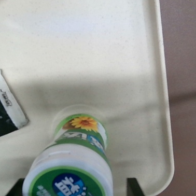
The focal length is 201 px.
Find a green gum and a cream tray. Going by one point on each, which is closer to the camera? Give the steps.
Green gum: pixel (78, 141), depth ≈ 12.8 cm
Cream tray: pixel (95, 51), depth ≈ 16.7 cm
Depths: 12.8 < 16.7
Closer to the camera: green gum
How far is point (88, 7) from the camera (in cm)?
15.6
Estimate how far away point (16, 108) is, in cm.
17.6
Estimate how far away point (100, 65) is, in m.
0.170
